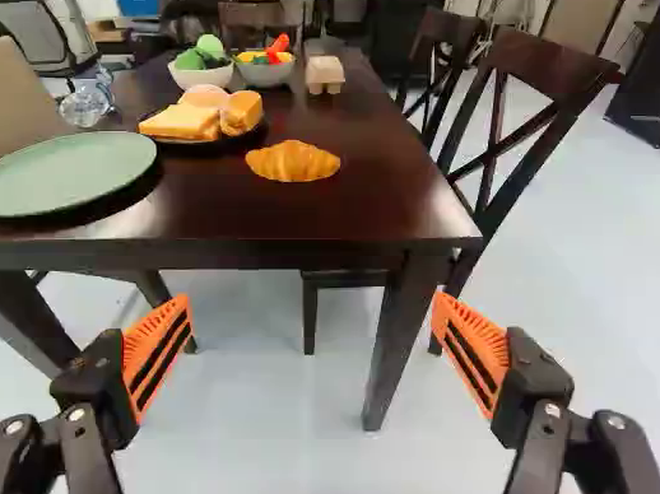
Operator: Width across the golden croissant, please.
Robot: 6.0 centimeters
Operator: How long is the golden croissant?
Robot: 14.5 centimeters
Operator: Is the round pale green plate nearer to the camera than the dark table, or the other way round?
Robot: The dark table
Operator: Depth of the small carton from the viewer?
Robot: 75.3 centimeters
